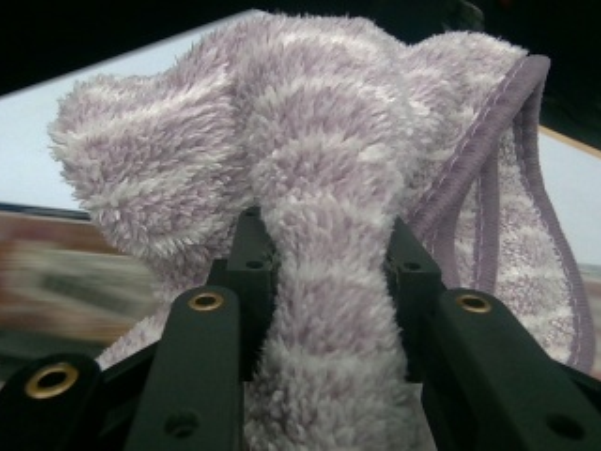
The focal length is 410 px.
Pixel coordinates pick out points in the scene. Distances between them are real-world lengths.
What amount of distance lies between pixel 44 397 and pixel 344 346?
4.3cm

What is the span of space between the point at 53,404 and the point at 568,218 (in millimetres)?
332

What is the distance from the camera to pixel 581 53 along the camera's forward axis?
4.481 ft

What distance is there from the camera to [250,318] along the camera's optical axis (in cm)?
7.2

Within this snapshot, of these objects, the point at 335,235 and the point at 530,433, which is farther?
the point at 335,235

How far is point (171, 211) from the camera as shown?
0.291ft

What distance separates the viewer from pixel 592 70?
135.9cm

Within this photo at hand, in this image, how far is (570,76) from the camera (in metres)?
1.43

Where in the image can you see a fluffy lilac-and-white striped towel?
(308, 141)

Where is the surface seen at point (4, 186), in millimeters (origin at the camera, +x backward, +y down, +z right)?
(-282, -28, -212)

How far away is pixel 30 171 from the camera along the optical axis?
0.29 metres

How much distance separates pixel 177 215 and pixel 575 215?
12.04 inches

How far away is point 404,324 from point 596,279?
25.1 cm

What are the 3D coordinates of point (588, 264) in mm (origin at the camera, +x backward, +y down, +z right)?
(-269, 25, 185)

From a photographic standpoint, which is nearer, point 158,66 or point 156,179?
point 156,179

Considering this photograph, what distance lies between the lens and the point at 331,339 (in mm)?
67

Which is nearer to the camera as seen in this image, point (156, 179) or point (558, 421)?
point (558, 421)

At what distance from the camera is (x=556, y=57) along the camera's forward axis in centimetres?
144.4
